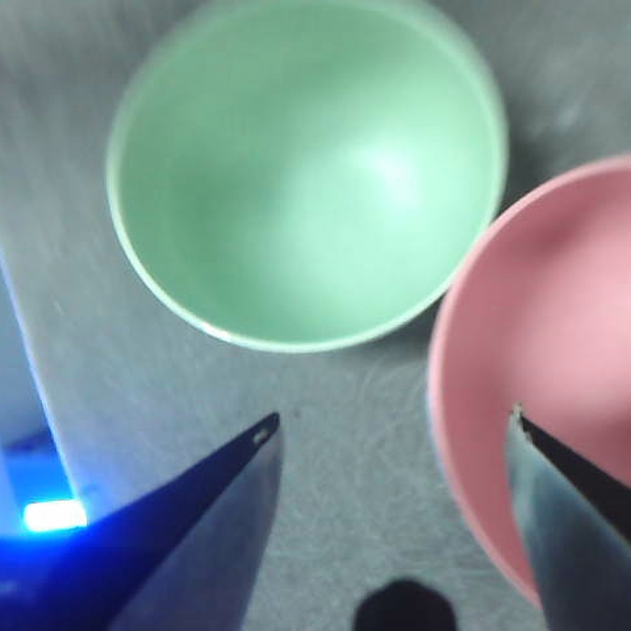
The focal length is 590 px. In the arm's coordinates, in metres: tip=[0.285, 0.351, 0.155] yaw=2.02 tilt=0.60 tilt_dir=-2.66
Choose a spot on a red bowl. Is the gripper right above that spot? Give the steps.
Red bowl: at (629, 303)
Where the gripper would land: (397, 439)
Error right in the picture ≈ 0.096 m
Error up in the picture ≈ 0.057 m
Picture right, in the arm's axes = (cos(yaw), sin(yaw)) = (cos(2.02), sin(2.02)) = (-0.434, 0.901)
Picture up, in the arm's axes = (-sin(yaw), cos(yaw)) = (-0.901, -0.434)
Move = error right · picture right + error up · picture up = 0.096 · (-0.434, 0.901) + 0.057 · (-0.901, -0.434) = (-0.093, 0.062) m
Target = tip + move = (0.285, 0.351) + (-0.093, 0.062) = (0.192, 0.413) m
Length of the move = √((-0.093)² + 0.062²) = 0.112 m
Lined up (within 0.02 m)? 0.112 ≥ 0.02, so no
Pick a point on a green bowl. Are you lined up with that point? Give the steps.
Green bowl: at (308, 151)
Where the gripper would land: (397, 439)
Error right in the picture ≈ -0.047 m
Error up in the picture ≈ 0.140 m
Picture right, in the arm's axes = (cos(yaw), sin(yaw)) = (cos(2.02), sin(2.02)) = (-0.434, 0.901)
Picture up, in the arm's axes = (-sin(yaw), cos(yaw)) = (-0.901, -0.434)
Move = error right · picture right + error up · picture up = -0.047 · (-0.434, 0.901) + 0.140 · (-0.901, -0.434) = (-0.106, -0.103) m
Target = tip + move = (0.285, 0.351) + (-0.106, -0.103) = (0.179, 0.248) m
Length of the move = √((-0.106)² + (-0.103)²) = 0.148 m
Lined up (within 0.02 m)? 0.148 ≥ 0.02, so no
